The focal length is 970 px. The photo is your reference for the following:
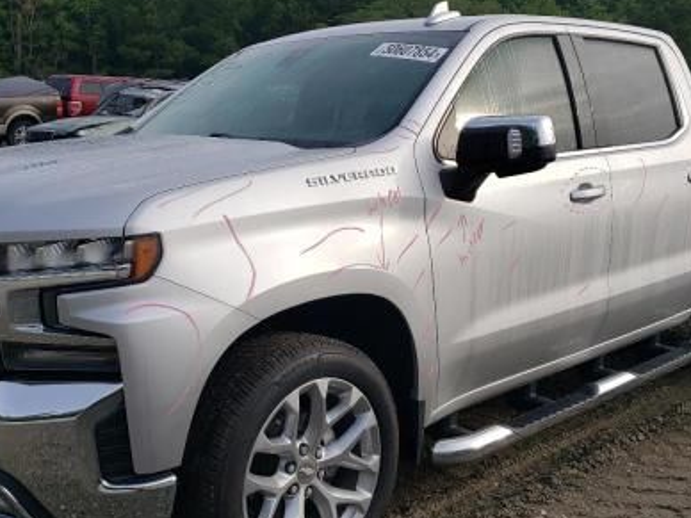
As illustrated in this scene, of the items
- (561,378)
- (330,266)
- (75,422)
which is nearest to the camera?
(75,422)

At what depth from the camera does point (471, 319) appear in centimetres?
340

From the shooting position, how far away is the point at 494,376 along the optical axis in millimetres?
3610

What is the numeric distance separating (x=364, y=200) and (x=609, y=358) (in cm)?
260

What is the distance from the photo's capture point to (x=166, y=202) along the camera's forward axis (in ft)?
8.46

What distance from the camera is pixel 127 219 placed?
8.18 feet

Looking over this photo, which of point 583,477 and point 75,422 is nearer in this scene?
point 75,422

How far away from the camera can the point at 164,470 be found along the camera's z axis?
8.41ft

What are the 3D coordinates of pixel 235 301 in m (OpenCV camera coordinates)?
(-0.30, 0.12, 2.64)

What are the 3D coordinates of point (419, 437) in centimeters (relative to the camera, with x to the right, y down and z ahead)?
(26, 62, 334)

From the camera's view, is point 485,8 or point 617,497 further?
point 485,8

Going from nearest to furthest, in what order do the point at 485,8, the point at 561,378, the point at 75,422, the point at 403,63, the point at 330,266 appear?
the point at 75,422, the point at 330,266, the point at 403,63, the point at 561,378, the point at 485,8

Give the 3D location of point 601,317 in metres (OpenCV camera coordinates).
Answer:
(1.07, 0.25, 4.08)

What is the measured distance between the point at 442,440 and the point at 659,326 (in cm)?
169

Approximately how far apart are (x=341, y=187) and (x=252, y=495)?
3.16 feet

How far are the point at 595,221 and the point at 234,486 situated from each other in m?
2.00

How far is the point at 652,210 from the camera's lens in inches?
170

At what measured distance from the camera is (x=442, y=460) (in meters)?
3.28

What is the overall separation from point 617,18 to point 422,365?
239ft

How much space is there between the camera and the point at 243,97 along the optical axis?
402 centimetres

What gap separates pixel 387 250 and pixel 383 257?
0.03 metres

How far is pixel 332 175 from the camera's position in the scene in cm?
298
